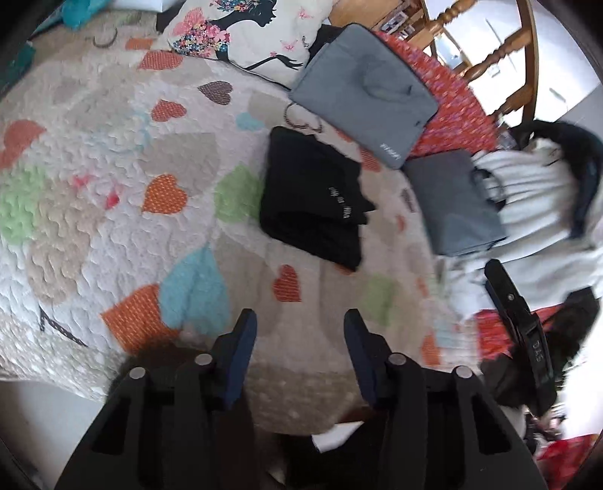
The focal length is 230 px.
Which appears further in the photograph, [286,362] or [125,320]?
[286,362]

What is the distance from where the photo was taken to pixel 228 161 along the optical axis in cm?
30.3

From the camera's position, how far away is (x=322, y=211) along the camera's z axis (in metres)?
0.28

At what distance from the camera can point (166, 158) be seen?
0.25 meters

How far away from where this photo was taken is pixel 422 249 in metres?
0.56

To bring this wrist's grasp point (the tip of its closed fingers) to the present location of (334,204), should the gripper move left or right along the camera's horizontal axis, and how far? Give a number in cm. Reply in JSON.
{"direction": "right", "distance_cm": 4.6}

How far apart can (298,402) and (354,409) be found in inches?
3.72

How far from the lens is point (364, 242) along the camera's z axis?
0.40 m

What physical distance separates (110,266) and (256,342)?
0.592 feet

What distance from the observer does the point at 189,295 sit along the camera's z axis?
0.22 m

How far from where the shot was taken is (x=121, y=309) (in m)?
0.17

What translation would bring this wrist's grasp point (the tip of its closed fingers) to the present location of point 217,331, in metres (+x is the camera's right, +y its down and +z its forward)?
(-0.087, 0.047, 0.094)

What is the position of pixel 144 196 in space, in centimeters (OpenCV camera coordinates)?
(-17.4, -6.4, 21.2)

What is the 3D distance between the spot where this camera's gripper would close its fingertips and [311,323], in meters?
0.16

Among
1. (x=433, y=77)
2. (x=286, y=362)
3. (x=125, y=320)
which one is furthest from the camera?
(x=433, y=77)

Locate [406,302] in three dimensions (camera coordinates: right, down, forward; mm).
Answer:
(208, 96, 415)

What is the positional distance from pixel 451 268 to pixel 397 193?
262 mm

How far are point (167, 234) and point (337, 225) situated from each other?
0.22 meters

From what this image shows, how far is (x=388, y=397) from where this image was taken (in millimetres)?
62

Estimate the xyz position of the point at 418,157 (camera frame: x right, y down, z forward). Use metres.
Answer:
(0.410, -0.335, 0.684)

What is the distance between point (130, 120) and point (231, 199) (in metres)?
0.21

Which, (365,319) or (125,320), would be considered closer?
(125,320)

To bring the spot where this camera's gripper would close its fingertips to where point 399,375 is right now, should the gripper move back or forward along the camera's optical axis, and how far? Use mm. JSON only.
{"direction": "back", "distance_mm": 65}

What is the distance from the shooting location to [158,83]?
0.880 ft

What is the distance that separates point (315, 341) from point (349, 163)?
0.977ft

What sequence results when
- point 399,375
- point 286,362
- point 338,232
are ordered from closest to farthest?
point 399,375 → point 286,362 → point 338,232

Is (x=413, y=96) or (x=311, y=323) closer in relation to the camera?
(x=311, y=323)
